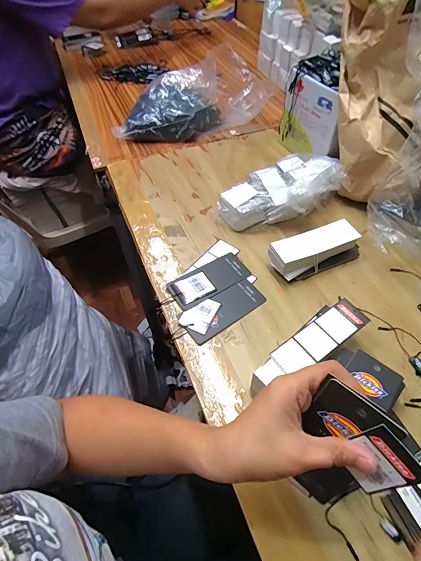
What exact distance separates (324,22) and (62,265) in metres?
1.468

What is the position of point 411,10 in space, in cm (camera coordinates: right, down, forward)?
(24.8, -33.3, 39.8)

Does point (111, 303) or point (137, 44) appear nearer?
point (137, 44)

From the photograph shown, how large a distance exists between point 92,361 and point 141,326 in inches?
21.39

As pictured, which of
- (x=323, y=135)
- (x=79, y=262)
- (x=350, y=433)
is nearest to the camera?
(x=350, y=433)

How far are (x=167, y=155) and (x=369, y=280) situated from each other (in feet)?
1.366

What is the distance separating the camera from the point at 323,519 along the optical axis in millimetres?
284

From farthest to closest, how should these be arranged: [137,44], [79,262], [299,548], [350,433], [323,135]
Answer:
1. [79,262]
2. [137,44]
3. [323,135]
4. [299,548]
5. [350,433]

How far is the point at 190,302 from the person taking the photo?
0.412 metres

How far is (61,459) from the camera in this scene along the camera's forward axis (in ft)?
0.931

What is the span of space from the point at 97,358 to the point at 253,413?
0.727 meters

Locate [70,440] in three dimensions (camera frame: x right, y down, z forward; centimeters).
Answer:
(-12.6, 14.4, 29.1)

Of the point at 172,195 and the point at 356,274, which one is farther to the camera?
the point at 172,195

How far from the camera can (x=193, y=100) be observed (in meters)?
0.639

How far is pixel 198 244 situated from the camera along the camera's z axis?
0.477m

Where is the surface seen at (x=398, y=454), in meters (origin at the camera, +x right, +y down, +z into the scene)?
(0.113, 0.104, 0.194)

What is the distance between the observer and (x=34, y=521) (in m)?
0.218

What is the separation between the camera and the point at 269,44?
2.603 feet

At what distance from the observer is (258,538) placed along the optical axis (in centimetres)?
27.6

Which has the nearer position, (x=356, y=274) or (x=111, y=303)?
(x=356, y=274)

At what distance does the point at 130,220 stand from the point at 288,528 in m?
0.438

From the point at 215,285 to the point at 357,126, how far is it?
29.6cm

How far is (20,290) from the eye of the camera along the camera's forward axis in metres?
0.555
